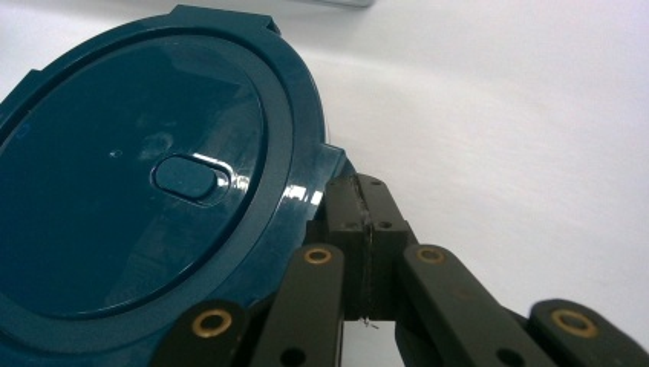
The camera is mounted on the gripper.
[request] Kindly provide the distance between the spot at pixel [467, 231] and the dark teal lid at [138, 176].
A: 14.6 centimeters
B: 7.7 centimeters
[reply] A
[request] Depth of the dark teal lid at [138, 176] from the viewer?
A: 13.3 centimeters
B: 19.2 centimeters
[reply] A
[request] So which is further, the spot at pixel [594, 60] or the spot at pixel [538, 314]?
A: the spot at pixel [594, 60]
B: the spot at pixel [538, 314]
[reply] A
